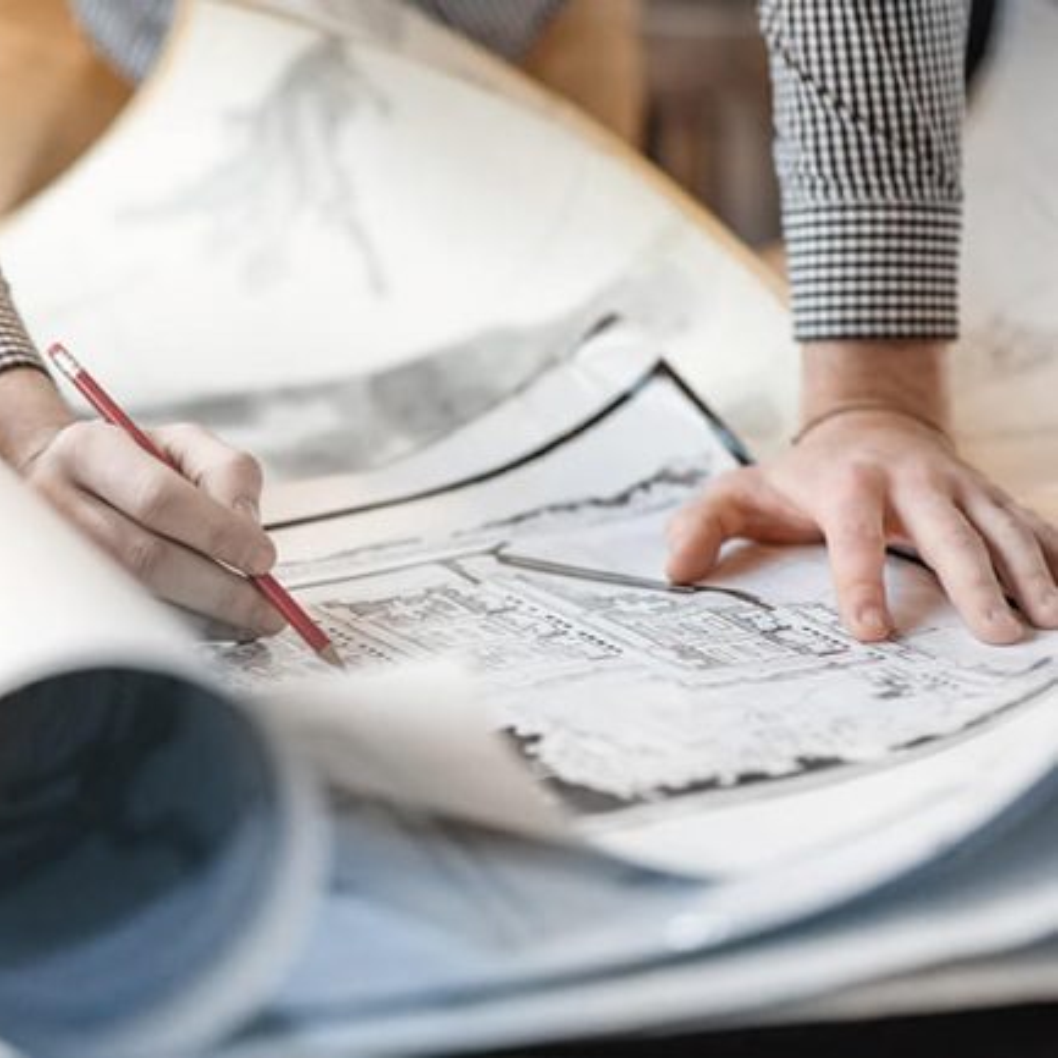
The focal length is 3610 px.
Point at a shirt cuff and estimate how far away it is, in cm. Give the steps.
Location: (873, 269)
Edges: (788, 269), (956, 272)
Size in pixels = √((956 - 788)² + (272 - 269)²) = 168 px
Real size ≈ 7.6 cm
Distance = focal length × real size / size in pixels = 3610 × 7.6 / 168 = 163.3 cm
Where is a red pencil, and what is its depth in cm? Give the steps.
Location: (160, 455)
Edges: (52, 345), (343, 668)
Size in pixels = √((343 - 52)² + (668 - 345)²) = 435 px
Real size ≈ 17.4 cm
Distance = focal length × real size / size in pixels = 3610 × 17.4 / 435 = 144.4 cm
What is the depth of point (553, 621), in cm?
140.9
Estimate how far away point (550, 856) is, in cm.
118.3
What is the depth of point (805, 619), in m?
1.415
